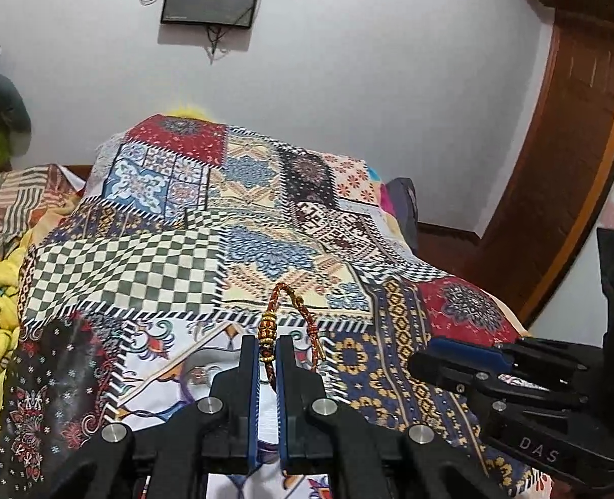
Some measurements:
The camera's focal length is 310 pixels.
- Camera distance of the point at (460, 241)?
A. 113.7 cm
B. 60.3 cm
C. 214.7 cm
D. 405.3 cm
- C. 214.7 cm
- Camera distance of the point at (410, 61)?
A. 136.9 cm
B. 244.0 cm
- A. 136.9 cm
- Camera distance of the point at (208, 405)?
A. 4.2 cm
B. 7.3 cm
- B. 7.3 cm
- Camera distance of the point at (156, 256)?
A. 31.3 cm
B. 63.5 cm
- A. 31.3 cm
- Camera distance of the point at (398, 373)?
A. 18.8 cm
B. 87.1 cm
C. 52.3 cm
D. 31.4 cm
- D. 31.4 cm
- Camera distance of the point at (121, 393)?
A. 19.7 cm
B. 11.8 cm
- A. 19.7 cm
